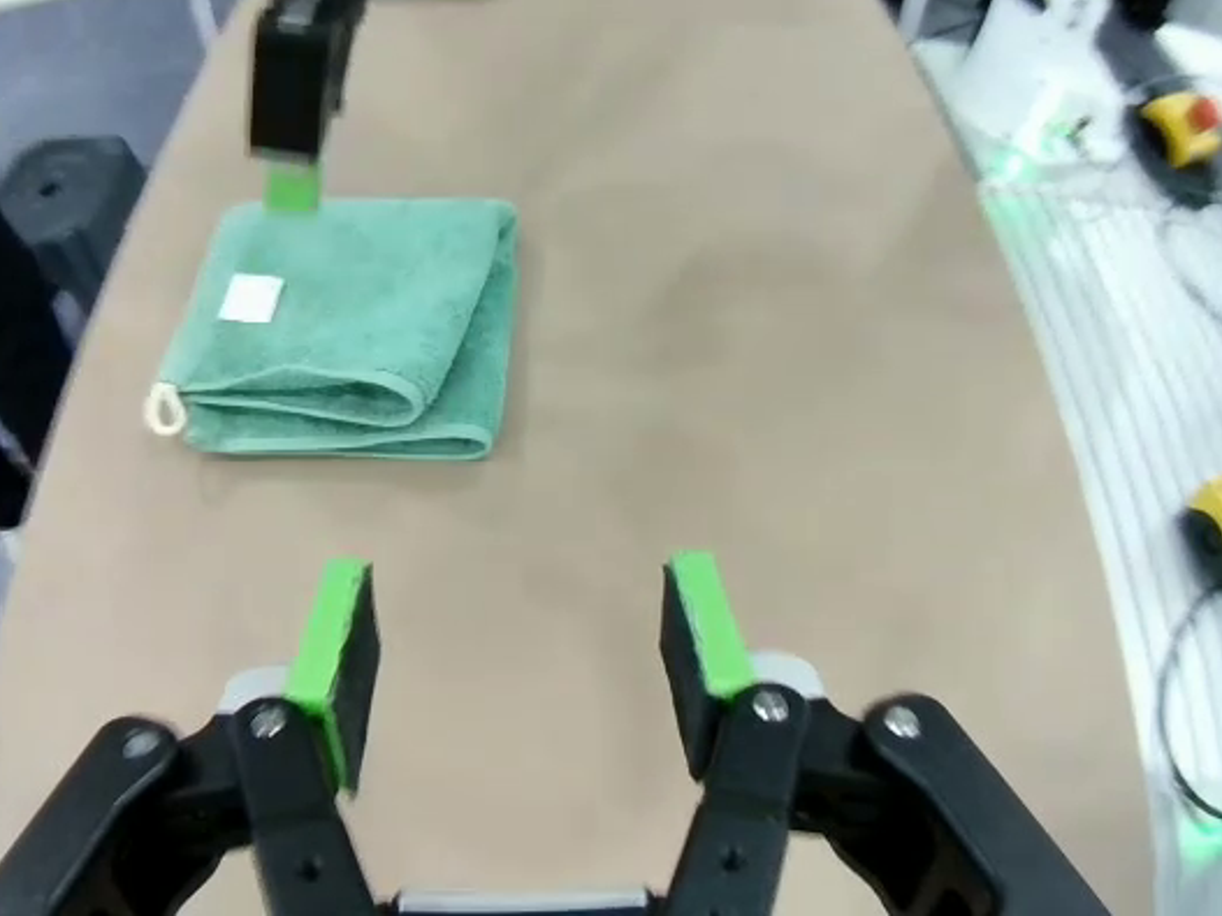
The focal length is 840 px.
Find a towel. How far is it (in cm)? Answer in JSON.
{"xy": [344, 330], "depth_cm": 46.0}
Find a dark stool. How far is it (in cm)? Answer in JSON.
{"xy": [70, 191], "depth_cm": 126.0}
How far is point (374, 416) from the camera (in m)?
0.43
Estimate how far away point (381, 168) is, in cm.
55.9
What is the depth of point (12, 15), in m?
2.48
